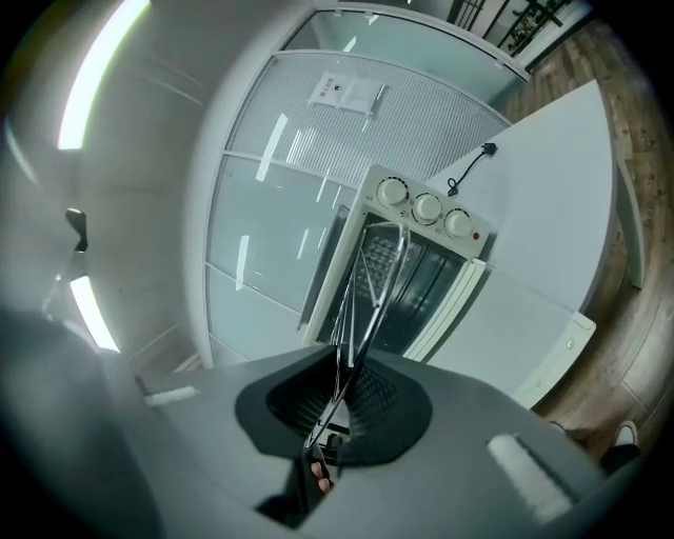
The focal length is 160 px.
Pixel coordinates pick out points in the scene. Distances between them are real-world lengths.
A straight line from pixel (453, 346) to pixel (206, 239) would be 1866 millimetres long.
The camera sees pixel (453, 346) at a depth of 234 millimetres.
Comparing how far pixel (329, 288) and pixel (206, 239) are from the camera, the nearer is pixel (329, 288).
